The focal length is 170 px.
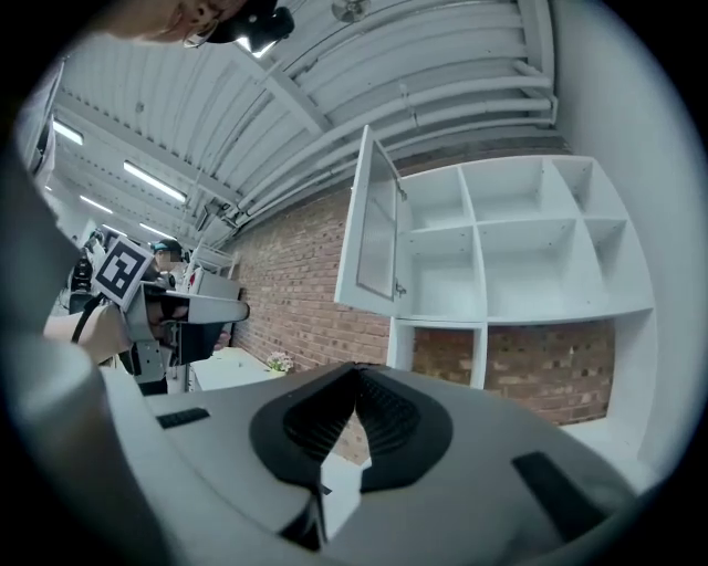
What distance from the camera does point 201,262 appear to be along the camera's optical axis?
239.5cm

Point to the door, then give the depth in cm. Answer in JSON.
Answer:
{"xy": [374, 227], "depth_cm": 45.3}

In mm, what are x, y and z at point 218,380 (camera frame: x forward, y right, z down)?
(758, -833, 613)

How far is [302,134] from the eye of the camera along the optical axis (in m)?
1.320

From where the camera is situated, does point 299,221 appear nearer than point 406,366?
No

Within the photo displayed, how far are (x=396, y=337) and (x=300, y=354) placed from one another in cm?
88.2

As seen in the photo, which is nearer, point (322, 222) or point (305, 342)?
point (305, 342)

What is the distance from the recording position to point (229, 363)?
3.555 ft

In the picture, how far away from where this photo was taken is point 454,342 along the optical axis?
2.190 feet

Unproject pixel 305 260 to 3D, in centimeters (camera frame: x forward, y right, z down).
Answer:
(139.5, -42.1, -17.5)

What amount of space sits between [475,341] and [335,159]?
155.7 centimetres

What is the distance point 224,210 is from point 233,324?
2.140 metres

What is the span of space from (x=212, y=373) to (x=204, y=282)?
3.962ft

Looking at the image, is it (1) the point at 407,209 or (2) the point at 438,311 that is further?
(1) the point at 407,209

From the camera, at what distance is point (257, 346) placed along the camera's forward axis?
146.2 cm

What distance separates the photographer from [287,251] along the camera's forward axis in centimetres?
161.3

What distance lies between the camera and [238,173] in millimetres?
1803

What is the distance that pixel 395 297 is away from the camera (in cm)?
54.3
